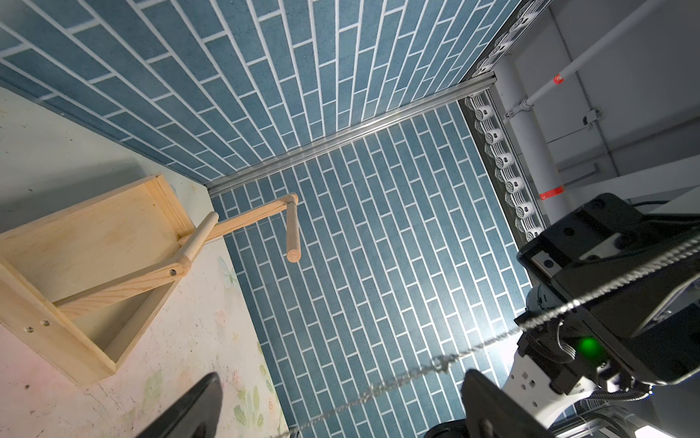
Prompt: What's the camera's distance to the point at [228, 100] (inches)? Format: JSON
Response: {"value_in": 18.2}

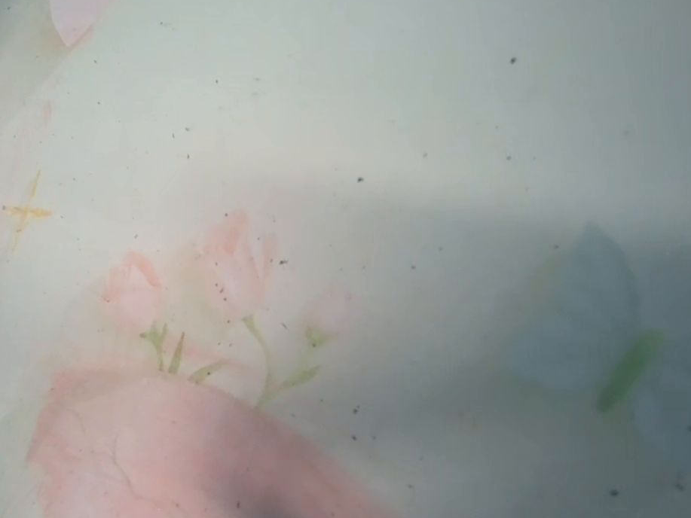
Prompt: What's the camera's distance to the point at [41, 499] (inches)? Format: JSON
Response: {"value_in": 5.4}

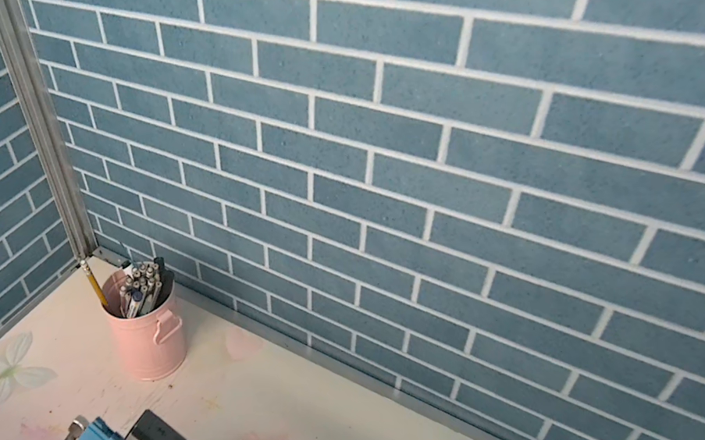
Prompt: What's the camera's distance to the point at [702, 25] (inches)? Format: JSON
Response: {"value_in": 15.2}

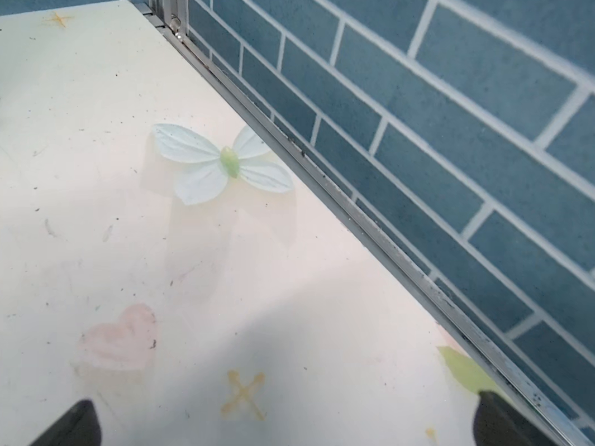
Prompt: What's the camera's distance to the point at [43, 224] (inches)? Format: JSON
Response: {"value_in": 9.0}

